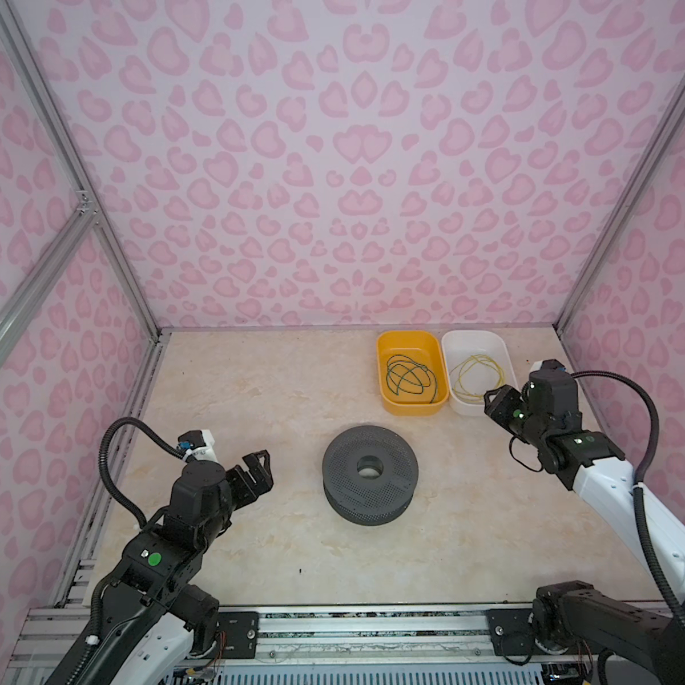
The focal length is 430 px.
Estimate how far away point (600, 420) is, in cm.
108.1
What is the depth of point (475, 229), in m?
1.032
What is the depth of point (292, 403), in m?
1.071
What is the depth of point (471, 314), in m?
1.239
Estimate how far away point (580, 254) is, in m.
1.085
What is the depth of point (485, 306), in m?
1.219
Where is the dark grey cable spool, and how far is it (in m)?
(378, 501), 0.837 m
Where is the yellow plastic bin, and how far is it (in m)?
(413, 366), 1.119 m
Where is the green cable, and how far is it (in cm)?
(403, 373), 111.1 cm
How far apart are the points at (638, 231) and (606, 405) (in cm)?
42.5
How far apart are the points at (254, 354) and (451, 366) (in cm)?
52.8
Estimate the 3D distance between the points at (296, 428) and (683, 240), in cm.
89.9
